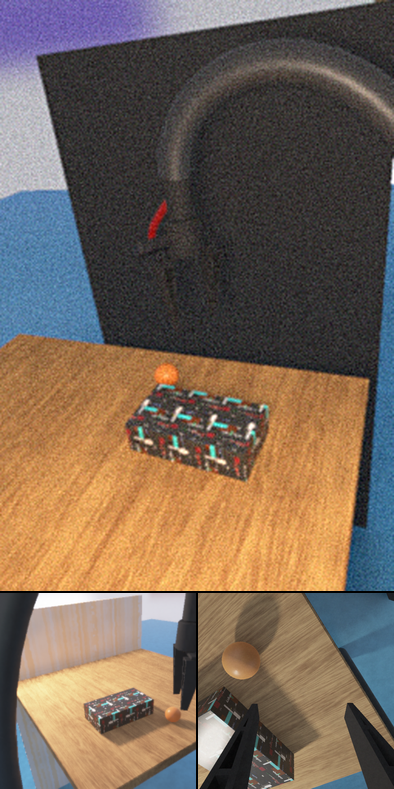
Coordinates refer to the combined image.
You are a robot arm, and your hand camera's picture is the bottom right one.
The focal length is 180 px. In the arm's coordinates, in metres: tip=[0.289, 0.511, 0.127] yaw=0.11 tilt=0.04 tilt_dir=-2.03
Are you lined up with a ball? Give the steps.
Ball: at (241, 660)
Going straight down, the gripper lands at: (299, 657)
Error right in the image ≈ -0.062 m
Error up in the image ≈ 0.014 m
Image right, in the arm's axes = (cos(yaw), sin(yaw)) = (cos(0.11), sin(0.11)) = (0.994, 0.110)
Image up, in the arm's axes = (-sin(yaw), cos(yaw)) = (-0.110, 0.994)
Move = error right * image right + error up * image up = -0.062 * (0.994, 0.110) + 0.014 * (-0.110, 0.994) = (-0.063, 0.007) m
Target = tip + move = (0.289, 0.511) + (-0.063, 0.007) = (0.226, 0.518) m
Length of the move = sqrt((-0.063)^2 + 0.007^2) = 0.063 m
Lined up (within 0.02 m)? 0.063 >= 0.02, so no
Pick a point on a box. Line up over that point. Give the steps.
Box: at (215, 730)
Going straight down, the gripper lands at: (299, 657)
Error right in the image ≈ -0.108 m
Error up in the image ≈ -0.081 m
Image right, in the arm's axes = (cos(yaw), sin(yaw)) = (cos(0.11), sin(0.11)) = (0.994, 0.110)
Image up, in the arm's axes = (-sin(yaw), cos(yaw)) = (-0.110, 0.994)
Move = error right * image right + error up * image up = -0.108 * (0.994, 0.110) + (-0.081) * (-0.110, 0.994) = (-0.098, -0.092) m
Target = tip + move = (0.289, 0.511) + (-0.098, -0.092) = (0.191, 0.419) m
Length of the move = sqrt((-0.098)^2 + (-0.092)^2) = 0.134 m
Lined up to begin with (within 0.02 m)? 0.134 >= 0.02, so no
